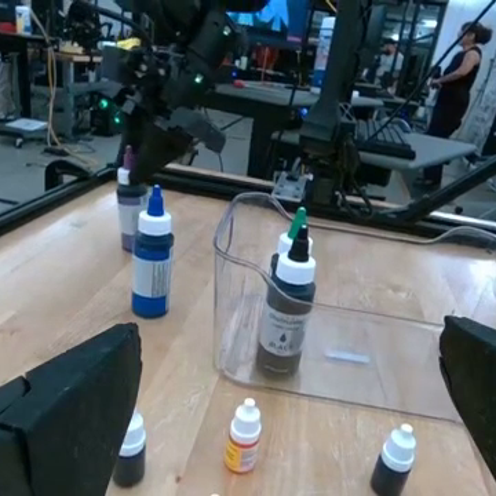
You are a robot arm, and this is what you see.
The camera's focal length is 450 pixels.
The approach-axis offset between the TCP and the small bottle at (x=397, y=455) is 103 mm.
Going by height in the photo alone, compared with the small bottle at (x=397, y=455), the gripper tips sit higher.
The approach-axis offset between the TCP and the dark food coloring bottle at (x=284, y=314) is 186 mm.
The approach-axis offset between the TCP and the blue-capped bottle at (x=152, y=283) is 258 mm.
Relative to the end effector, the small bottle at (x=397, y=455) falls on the right.
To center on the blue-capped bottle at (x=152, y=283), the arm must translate left.
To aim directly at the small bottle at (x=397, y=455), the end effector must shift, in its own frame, down.
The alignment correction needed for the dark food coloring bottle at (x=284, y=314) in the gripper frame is 16 mm to the right and 94 mm down.
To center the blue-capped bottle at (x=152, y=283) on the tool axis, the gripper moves 93 mm to the left and 102 mm down.
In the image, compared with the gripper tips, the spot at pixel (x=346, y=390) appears lower.
